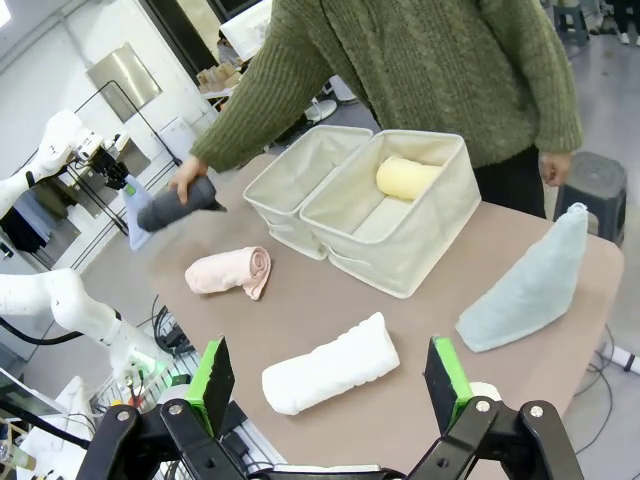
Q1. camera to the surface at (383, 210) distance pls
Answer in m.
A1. About 0.780 m

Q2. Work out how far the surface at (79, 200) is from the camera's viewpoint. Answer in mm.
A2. About 3519 mm

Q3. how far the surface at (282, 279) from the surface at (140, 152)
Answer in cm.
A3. About 395.0 cm

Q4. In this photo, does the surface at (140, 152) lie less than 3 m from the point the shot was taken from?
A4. No

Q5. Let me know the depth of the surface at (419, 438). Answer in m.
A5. About 0.448 m

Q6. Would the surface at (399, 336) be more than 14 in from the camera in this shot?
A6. Yes

